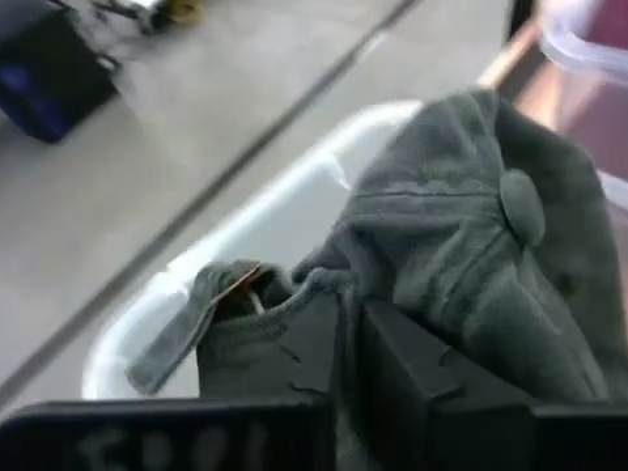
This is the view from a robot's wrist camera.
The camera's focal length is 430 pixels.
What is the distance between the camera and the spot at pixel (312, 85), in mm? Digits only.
1962
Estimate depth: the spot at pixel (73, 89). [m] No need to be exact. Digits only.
2.15
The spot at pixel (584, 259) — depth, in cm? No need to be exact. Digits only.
13
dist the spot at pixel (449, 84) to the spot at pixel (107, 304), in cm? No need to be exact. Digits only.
157
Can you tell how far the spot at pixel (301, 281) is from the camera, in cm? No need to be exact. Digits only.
12
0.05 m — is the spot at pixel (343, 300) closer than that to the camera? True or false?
false
